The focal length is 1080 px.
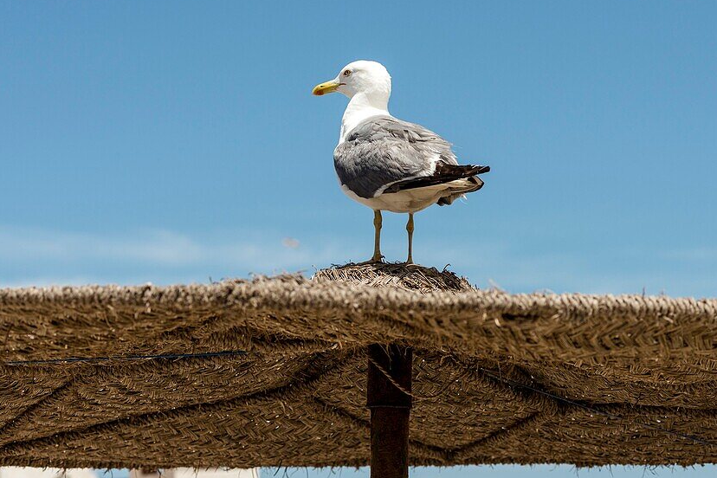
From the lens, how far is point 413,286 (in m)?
2.88

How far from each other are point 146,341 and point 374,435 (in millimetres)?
834

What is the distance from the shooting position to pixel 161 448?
4053mm

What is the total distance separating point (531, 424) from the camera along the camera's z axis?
3.82 m

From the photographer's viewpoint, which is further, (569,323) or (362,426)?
(362,426)

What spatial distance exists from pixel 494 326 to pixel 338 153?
1016 mm

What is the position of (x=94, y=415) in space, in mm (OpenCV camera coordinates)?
(-871, 582, 3563)

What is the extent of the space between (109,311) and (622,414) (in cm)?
199

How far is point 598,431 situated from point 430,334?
158 cm

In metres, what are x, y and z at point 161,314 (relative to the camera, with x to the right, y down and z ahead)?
(-0.43, 0.16, 2.35)

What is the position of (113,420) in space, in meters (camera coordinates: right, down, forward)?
(-0.84, 0.62, 3.70)

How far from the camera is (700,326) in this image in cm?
241

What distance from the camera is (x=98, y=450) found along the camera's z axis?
410 cm

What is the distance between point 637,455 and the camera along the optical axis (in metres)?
4.17

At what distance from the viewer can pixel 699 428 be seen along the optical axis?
12.1 ft

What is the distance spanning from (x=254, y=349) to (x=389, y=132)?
841 mm

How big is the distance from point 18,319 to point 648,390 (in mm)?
1919

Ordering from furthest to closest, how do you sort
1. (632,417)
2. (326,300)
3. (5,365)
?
(632,417) → (5,365) → (326,300)

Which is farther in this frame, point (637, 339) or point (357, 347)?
point (357, 347)

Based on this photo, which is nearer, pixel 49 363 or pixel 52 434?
pixel 49 363

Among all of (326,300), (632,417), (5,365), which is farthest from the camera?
(632,417)

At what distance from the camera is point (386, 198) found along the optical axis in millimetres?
3080

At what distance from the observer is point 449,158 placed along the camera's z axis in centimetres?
305
